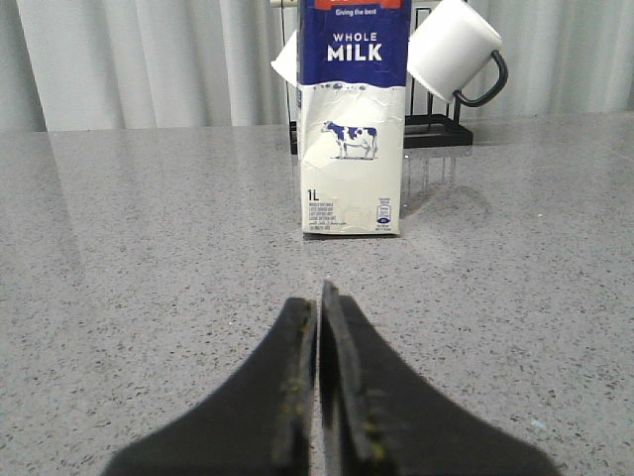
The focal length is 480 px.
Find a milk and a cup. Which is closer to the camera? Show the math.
Milk: pixel (353, 42), depth ~ 31.3 cm
Cup: pixel (454, 44), depth ~ 52.5 cm
Depths: 31.3 < 52.5
Answer: milk
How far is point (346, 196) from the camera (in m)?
0.348
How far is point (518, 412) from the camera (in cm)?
20.3
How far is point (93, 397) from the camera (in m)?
0.221
